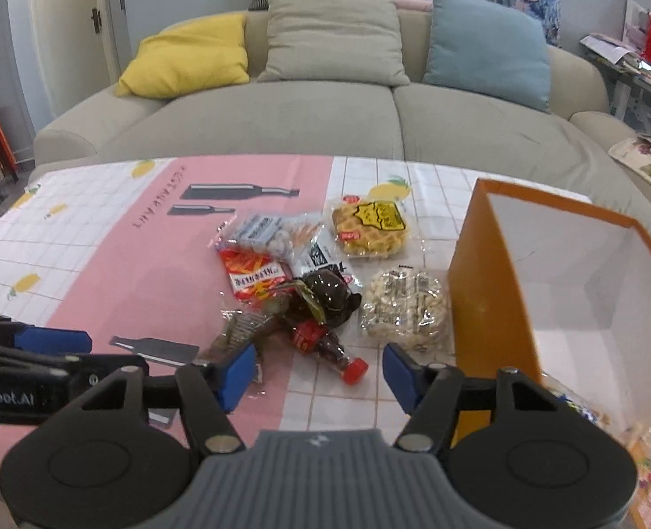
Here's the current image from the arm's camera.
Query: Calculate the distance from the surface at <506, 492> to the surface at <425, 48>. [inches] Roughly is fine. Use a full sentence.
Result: The real-world distance between the surface at <506, 492> and the surface at <425, 48> is approximately 47 in.
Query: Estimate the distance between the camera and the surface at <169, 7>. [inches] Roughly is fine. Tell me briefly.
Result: The surface at <169, 7> sits 40 in from the camera.
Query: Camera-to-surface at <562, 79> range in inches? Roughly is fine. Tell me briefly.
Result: The surface at <562, 79> sits 34 in from the camera.
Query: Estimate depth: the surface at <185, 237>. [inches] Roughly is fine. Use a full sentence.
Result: In this image, the depth of the surface at <185, 237> is roughly 15 in.
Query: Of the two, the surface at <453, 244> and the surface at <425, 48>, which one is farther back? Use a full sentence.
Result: Looking at the surface at <453, 244> and the surface at <425, 48>, the one further back is the surface at <425, 48>.
